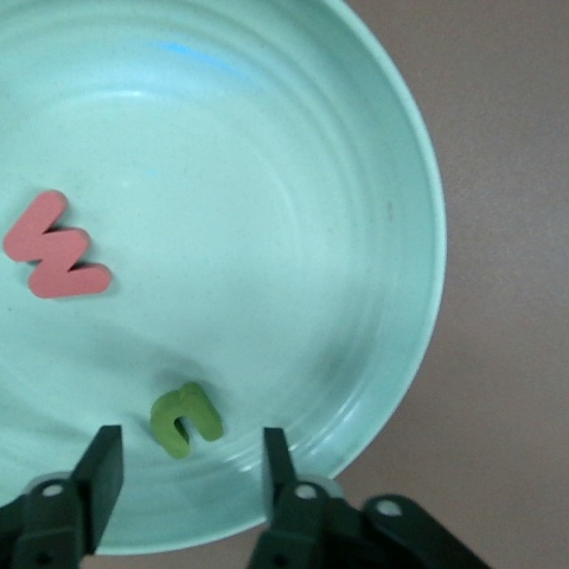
lateral gap from the fingertips to the plate at (317, 237) (centimetres; use signs: + is left) = -4.3
wrist image vertical delta from the gripper axis to the plate at (317, 237) (centimetres; positive means up) = 7.7
